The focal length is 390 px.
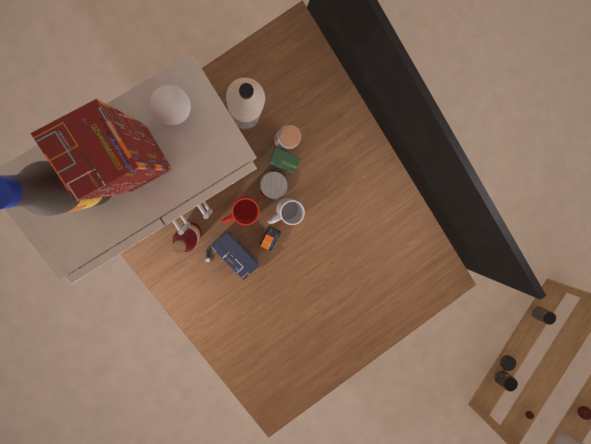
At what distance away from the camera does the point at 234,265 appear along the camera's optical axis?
42.79 inches

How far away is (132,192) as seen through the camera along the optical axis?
0.570 m

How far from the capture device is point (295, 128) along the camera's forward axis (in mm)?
1004

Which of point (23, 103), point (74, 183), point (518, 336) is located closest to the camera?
point (74, 183)

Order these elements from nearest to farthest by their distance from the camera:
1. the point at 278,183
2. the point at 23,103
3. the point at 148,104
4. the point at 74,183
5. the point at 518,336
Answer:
the point at 74,183
the point at 148,104
the point at 278,183
the point at 23,103
the point at 518,336

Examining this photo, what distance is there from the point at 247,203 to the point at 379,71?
1.709 ft

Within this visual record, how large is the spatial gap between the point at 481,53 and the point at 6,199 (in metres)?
2.271

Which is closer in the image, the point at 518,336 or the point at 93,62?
the point at 93,62

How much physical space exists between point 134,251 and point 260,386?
0.563 m

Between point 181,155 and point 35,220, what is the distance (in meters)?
0.224

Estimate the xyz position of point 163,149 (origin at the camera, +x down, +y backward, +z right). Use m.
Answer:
(-0.105, -0.569, -0.192)

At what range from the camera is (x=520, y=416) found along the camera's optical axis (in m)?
2.043

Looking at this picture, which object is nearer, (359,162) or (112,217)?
(112,217)

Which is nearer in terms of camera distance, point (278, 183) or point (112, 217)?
point (112, 217)

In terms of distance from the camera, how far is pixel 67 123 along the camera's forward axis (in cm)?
36.4

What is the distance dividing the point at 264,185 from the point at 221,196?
0.424 ft

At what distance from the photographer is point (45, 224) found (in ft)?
1.831

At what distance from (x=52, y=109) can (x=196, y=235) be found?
127.1 centimetres

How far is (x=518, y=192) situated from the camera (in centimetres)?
217.1

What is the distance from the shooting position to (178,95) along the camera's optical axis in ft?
1.701

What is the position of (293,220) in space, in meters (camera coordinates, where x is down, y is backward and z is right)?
(-0.003, -1.111, -0.005)

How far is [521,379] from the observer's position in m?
2.322

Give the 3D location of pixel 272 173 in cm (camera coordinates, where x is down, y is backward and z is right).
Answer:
(-13.8, -110.9, -6.6)
